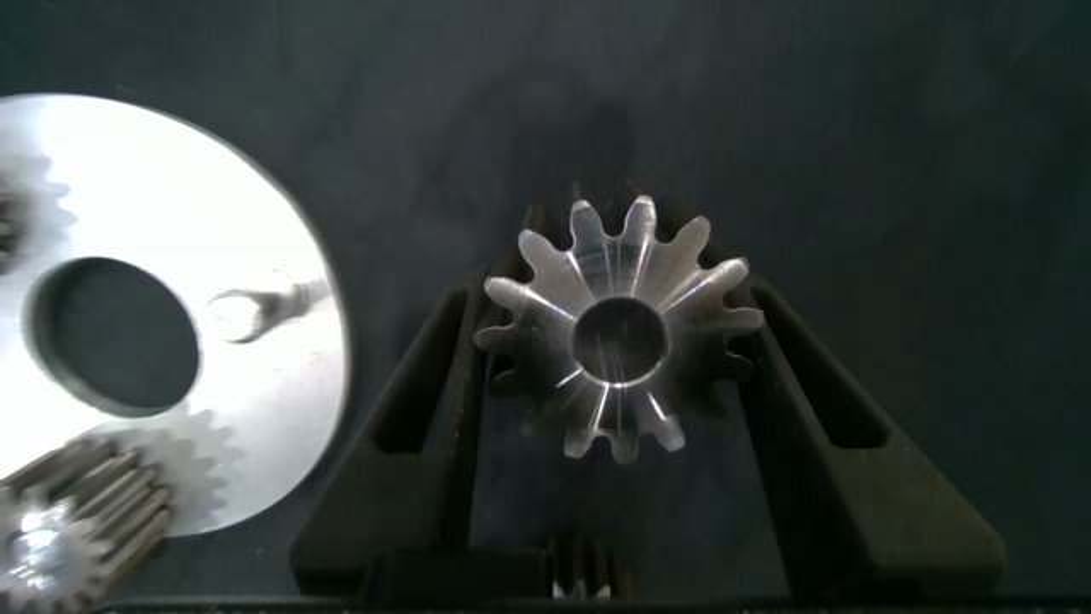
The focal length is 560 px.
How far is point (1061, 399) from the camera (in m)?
0.18
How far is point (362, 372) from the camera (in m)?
0.17
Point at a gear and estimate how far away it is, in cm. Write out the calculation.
Position in the image: (616, 338)
Opposite edges: (535, 432), (681, 228)
Span in pixels = √((681 − 535)² + (432 − 228)²) = 251 px
Real span ≈ 4.3 cm
Depth = focal length × real span ÷ span in pixels = 560 × 4.3 ÷ 251 = 9.6 cm
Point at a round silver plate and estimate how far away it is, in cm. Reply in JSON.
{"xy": [138, 193], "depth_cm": 15.4}
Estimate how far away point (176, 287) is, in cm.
16.1
